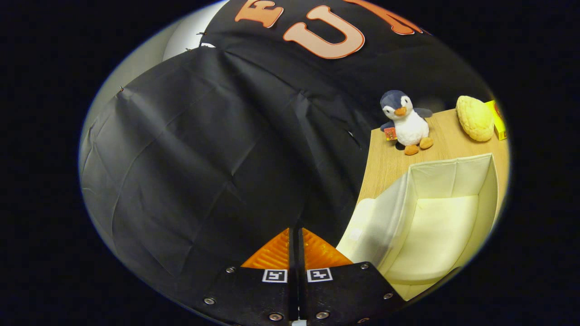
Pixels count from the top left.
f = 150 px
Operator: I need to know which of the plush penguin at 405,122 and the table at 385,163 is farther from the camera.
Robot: table
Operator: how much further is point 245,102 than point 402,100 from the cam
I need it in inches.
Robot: 13.0
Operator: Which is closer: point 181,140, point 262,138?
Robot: point 181,140
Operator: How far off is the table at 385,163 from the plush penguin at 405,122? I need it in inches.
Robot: 7.8
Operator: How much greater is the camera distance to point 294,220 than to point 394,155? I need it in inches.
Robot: 8.0
